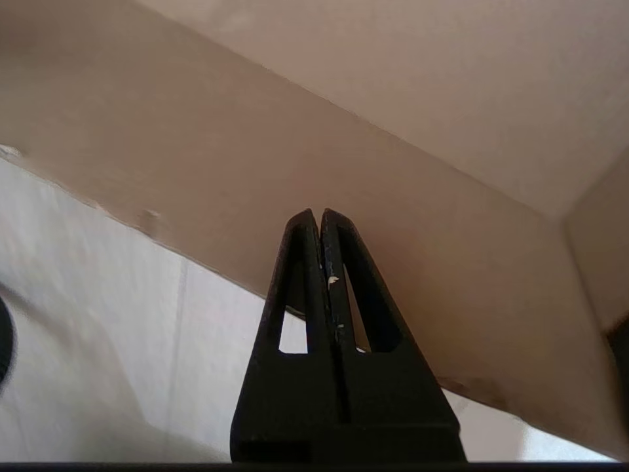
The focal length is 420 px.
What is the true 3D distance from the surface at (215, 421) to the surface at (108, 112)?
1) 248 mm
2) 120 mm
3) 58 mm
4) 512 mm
1
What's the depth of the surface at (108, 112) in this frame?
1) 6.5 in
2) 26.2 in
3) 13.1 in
1
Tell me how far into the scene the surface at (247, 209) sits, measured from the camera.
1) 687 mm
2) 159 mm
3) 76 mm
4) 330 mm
2
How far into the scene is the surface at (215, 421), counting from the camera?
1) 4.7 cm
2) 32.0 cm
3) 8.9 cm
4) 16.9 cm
2
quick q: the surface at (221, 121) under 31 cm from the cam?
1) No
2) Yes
2
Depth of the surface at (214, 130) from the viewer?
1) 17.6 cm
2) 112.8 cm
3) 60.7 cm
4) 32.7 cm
1
